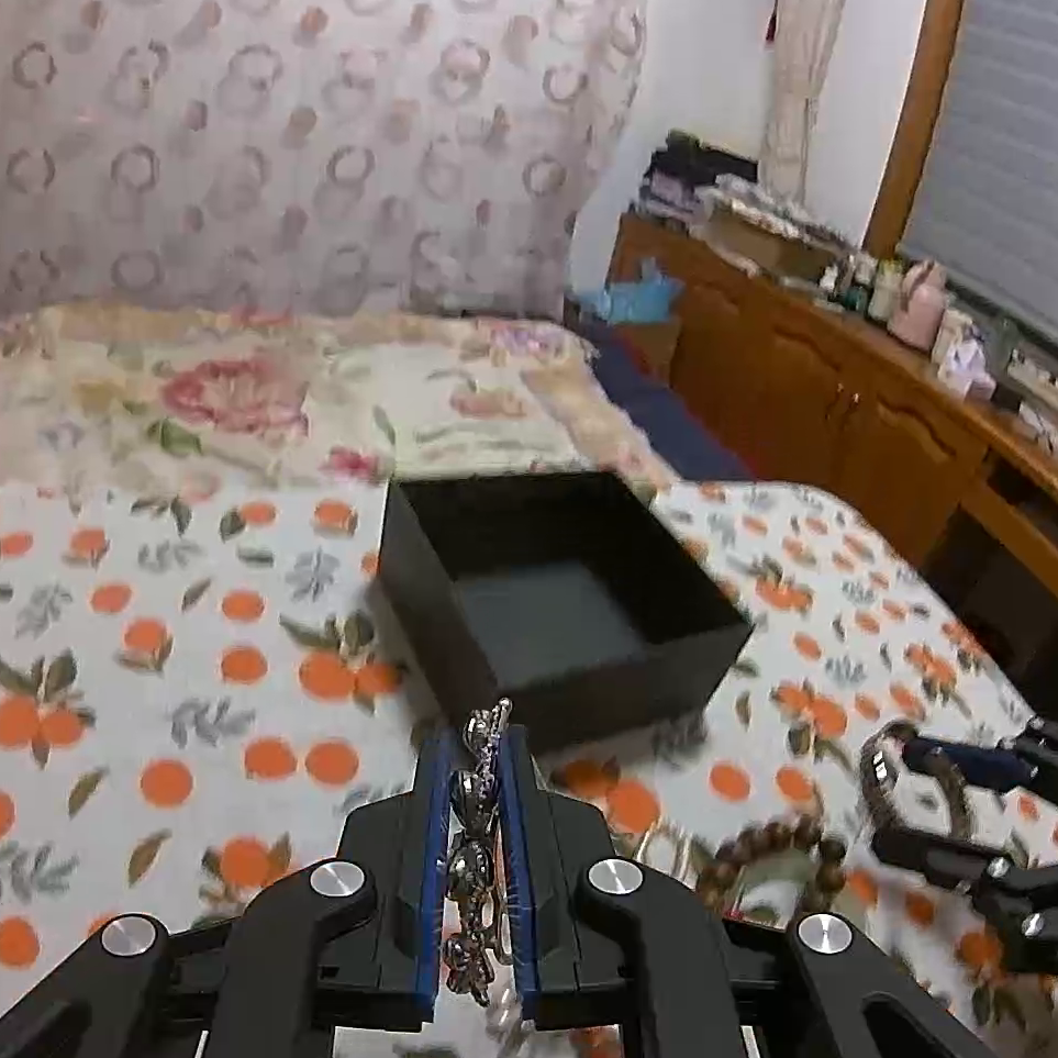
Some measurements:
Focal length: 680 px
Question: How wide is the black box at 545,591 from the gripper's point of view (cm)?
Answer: approximately 15.2cm

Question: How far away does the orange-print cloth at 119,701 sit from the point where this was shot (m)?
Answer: approximately 0.250m

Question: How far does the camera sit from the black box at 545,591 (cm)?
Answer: approximately 35.5cm

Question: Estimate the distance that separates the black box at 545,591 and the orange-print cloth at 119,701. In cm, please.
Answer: approximately 21.7cm

